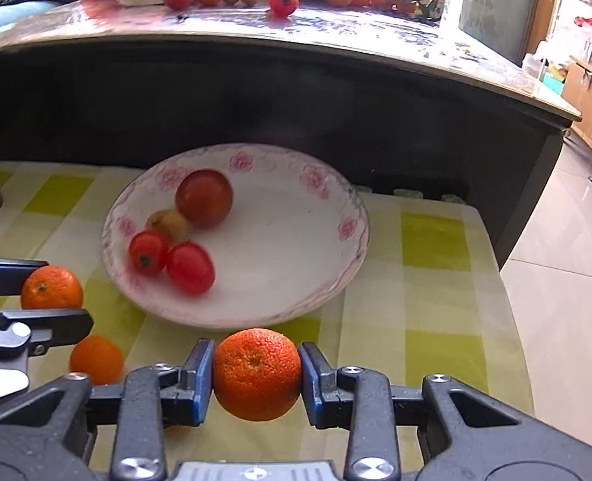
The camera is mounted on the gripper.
Can you tell how far the bowl at column 337, row 270 is from the camera (millimetres)?
252 mm.
Less than 150 mm from the camera: is that where the spot at column 105, row 281 is? (yes/no)
no
The spot at column 419, row 268 and the spot at column 74, row 181: which of them is farther from the lens?
The spot at column 74, row 181.
